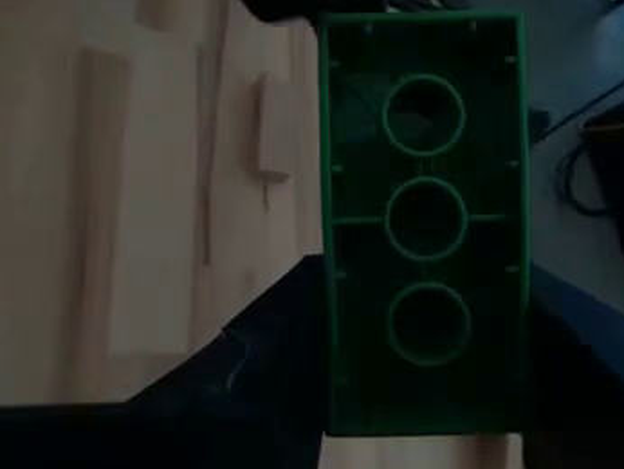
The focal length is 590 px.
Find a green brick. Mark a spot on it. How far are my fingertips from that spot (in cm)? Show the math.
Where the fingertips would meet: pixel (423, 282), depth ≈ 10.9 cm
Green brick: pixel (422, 71), depth ≈ 9.5 cm
Forward = object depth − fingertip depth = 9.5 − 10.9 = -1.4 cm
Right of the fingertips ≈ -0.1 cm
Down from the fingertips ≈ -3.6 cm
Distance = √(forward² + right² + down²) = √((-1.4)² + (-0.1)² + (-3.6)²) = 3.9 cm
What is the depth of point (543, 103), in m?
2.345
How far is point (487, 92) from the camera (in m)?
0.094
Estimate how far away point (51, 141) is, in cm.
31.1
